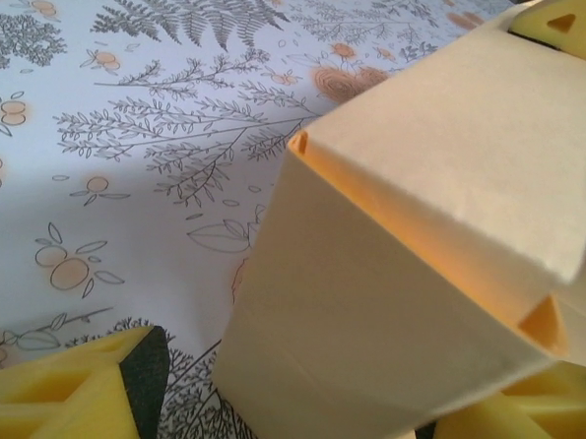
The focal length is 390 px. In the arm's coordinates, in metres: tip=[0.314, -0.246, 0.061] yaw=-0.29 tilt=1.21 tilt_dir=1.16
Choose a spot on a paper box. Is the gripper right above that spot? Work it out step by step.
Paper box: pixel (402, 263)
Spot straight below the gripper: (283, 343)
Error right in the image ≈ 0.002 m
Error up in the image ≈ -0.009 m (measured in the arm's xy plane; from this camera angle, the point appears above the landing spot)
Image right, in the arm's axes = (cos(yaw), sin(yaw)) = (cos(-0.29), sin(-0.29)) = (0.958, -0.286)
Image up, in the arm's axes = (-sin(yaw), cos(yaw)) = (0.286, 0.958)
Move = error right × image right + error up × image up = 0.002 × (0.958, -0.286) + (-0.009) × (0.286, 0.958) = (-0.001, -0.009) m
Target = tip + move = (0.314, -0.246) + (-0.001, -0.009) = (0.313, -0.255) m
Distance to move = √((-0.001)² + (-0.009)²) = 0.009 m
Lined up (within 0.02 m)? 0.009 < 0.02, so yes
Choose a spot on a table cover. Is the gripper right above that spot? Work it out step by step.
Table cover: pixel (105, 94)
Spot straight below the gripper: (283, 343)
Error right in the image ≈ -0.082 m
Error up in the image ≈ 0.137 m
Image right, in the arm's axes = (cos(yaw), sin(yaw)) = (cos(-0.29), sin(-0.29)) = (0.958, -0.286)
Image up, in the arm's axes = (-sin(yaw), cos(yaw)) = (0.286, 0.958)
Move = error right × image right + error up × image up = -0.082 × (0.958, -0.286) + 0.137 × (0.286, 0.958) = (-0.039, 0.155) m
Target = tip + move = (0.314, -0.246) + (-0.039, 0.155) = (0.275, -0.091) m
Distance to move = √((-0.039)² + 0.155²) = 0.160 m
Lined up (within 0.02 m)? 0.160 ≥ 0.02, so no
